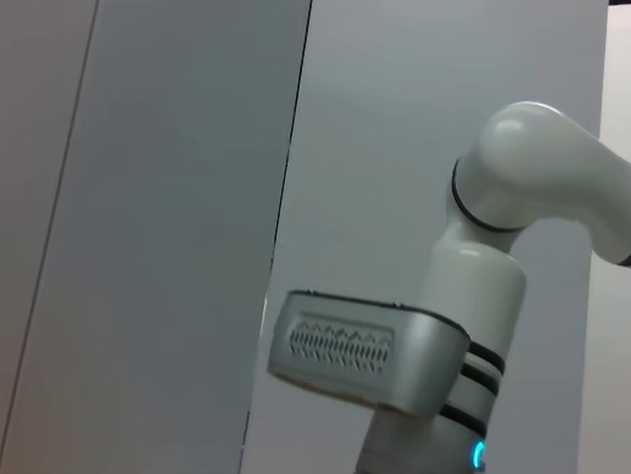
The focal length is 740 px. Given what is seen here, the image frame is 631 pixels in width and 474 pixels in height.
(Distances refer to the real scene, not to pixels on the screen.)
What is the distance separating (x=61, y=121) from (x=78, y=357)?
0.205 meters

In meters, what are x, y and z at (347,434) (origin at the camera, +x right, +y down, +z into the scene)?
(0.040, 0.245, 0.925)

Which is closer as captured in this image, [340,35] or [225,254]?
[225,254]

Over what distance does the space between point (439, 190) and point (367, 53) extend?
22.8 centimetres

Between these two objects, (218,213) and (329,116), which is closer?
(218,213)

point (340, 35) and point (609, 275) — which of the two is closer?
point (340, 35)

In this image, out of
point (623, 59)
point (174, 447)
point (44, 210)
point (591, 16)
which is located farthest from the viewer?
point (623, 59)

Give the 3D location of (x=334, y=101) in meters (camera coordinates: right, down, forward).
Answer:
(0.026, -0.190, 1.041)

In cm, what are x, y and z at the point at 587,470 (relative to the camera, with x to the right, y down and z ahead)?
(90.6, 78.2, 252.6)

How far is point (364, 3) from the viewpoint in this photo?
1071mm

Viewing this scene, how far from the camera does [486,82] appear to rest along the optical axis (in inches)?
39.68

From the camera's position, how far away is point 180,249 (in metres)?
0.798

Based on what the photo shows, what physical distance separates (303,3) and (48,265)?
2.022ft

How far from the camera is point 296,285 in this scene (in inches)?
38.78

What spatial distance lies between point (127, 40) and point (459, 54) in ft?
1.640

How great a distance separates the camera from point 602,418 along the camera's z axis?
254.1cm

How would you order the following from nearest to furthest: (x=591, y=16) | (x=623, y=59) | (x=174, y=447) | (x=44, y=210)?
(x=44, y=210) → (x=174, y=447) → (x=591, y=16) → (x=623, y=59)

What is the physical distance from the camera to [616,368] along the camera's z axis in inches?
100.31

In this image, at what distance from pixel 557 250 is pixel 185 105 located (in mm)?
490

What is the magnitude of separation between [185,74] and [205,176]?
0.115 metres

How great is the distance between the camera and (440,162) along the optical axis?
993mm

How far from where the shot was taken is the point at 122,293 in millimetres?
703

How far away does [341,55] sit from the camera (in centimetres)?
105.7
